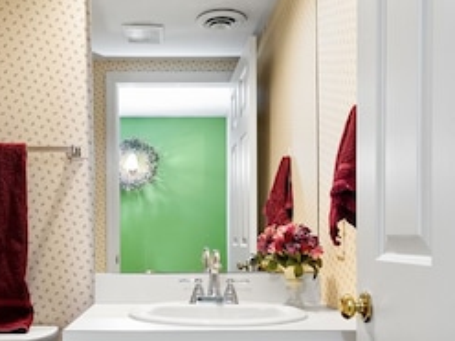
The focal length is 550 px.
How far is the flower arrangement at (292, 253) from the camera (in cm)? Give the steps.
Opposite edges: (256, 252), (323, 251)
Physical span ≈ 22.1 cm
Span in pixels = √((323 − 256)² + (252 − 251)²) = 67 px
Depth = focal length × physical span ÷ span in pixels = 550 × 22.1 ÷ 67 = 181.4 cm
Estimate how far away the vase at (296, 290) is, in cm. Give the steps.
Opposite edges: (294, 267), (294, 306)
Physical span ≈ 13.1 cm
Span in pixels = 306 − 267 = 39 px
Depth = focal length × physical span ÷ span in pixels = 550 × 13.1 ÷ 39 = 184.7 cm
